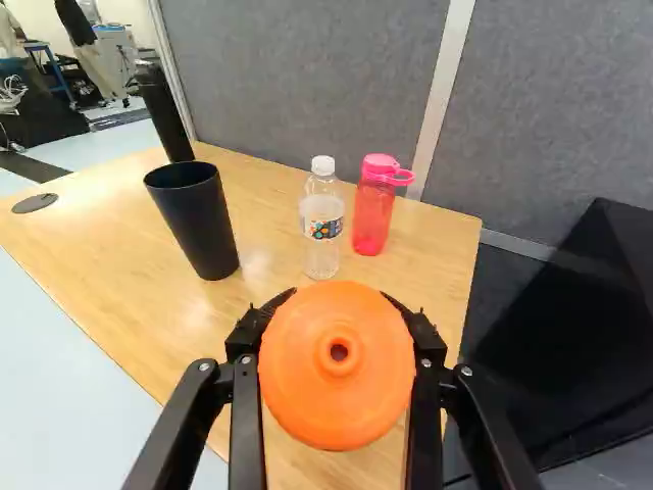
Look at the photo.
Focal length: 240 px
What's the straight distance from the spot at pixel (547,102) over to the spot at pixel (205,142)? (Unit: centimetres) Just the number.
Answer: 101.8
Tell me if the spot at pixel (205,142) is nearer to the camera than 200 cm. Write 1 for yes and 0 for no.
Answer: 1
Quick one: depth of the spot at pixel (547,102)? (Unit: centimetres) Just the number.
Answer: 43.2
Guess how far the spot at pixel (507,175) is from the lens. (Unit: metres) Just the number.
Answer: 0.527
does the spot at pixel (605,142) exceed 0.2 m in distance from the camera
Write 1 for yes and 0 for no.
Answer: 1
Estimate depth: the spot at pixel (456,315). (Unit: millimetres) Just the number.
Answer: 371
